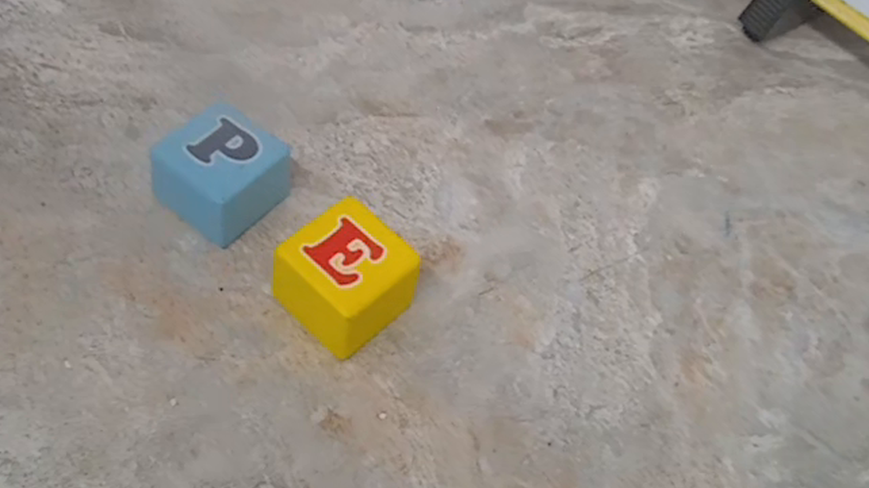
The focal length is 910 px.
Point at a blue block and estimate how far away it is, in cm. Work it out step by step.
Pixel: (219, 161)
Edges: (184, 218), (255, 126)
Span in the image = sqrt((255 - 184)**2 + (218 - 126)**2) = 116 px
Physical span ~ 3.2 cm
Distance from the camera = focal length * physical span / span in the image = 910 * 3.2 / 116 = 25.1 cm
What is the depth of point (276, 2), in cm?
33.6
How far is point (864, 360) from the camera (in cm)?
27.9
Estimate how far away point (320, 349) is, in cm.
25.1
